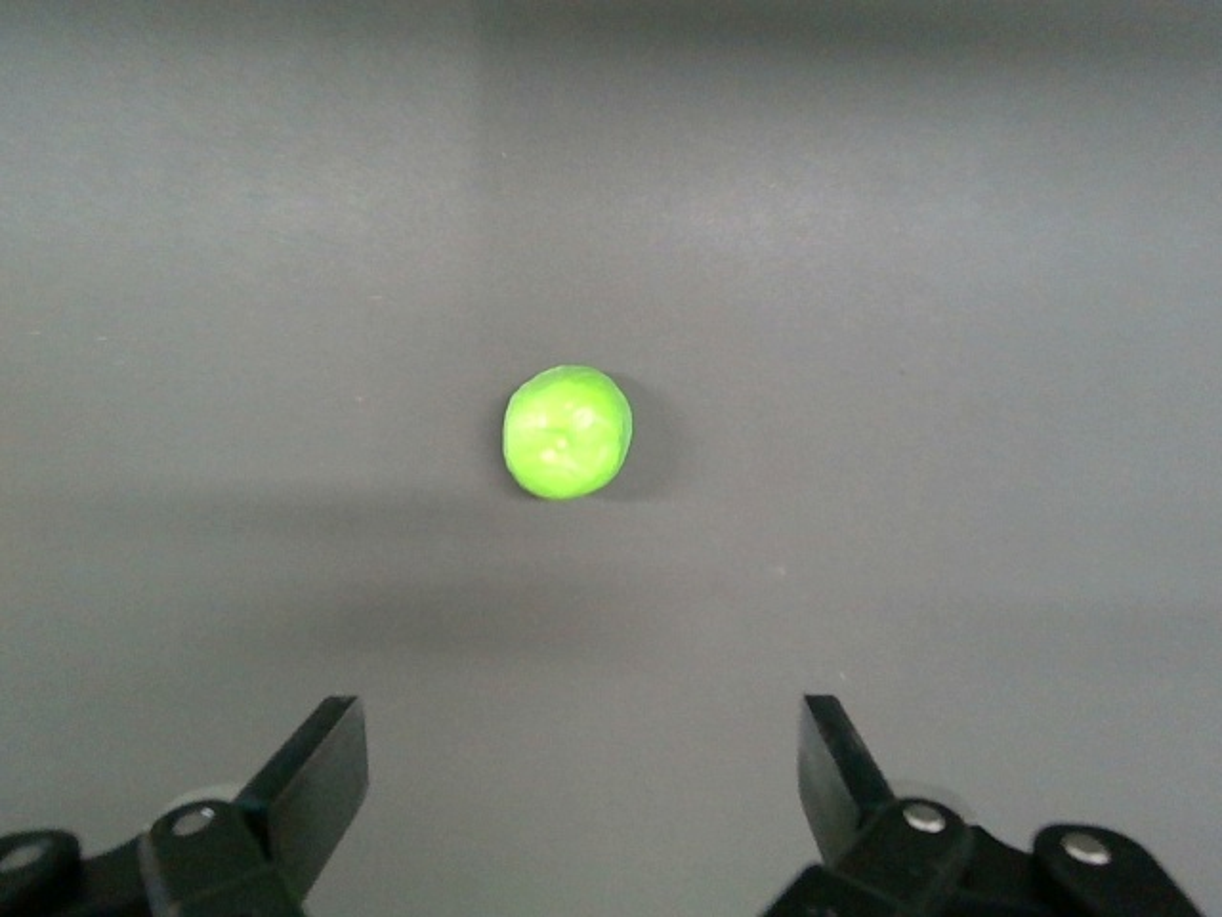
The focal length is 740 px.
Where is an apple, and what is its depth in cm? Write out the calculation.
Position in the image: (568, 432)
Opposite edges: (568, 365), (568, 499)
Apparent size = 499 - 365 = 134 px
Real size ≈ 7.3 cm
Distance from the camera = focal length · real size / apparent size = 740 · 7.3 / 134 = 40.3 cm
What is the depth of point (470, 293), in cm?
44.1
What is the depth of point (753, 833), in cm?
50.6
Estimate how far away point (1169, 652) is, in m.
0.48
